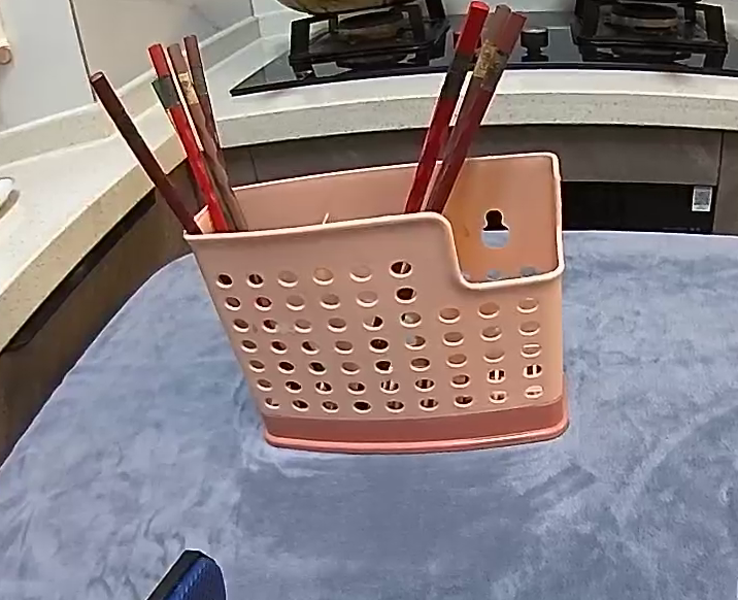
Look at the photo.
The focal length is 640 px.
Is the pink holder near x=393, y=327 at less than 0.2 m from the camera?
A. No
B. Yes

A.

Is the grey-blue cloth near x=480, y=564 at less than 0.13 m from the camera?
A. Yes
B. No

B.

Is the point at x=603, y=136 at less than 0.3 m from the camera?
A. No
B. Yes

A.

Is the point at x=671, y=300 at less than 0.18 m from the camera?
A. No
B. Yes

A.

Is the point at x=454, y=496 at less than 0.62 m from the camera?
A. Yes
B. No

A.

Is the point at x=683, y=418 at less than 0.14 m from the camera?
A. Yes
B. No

B.

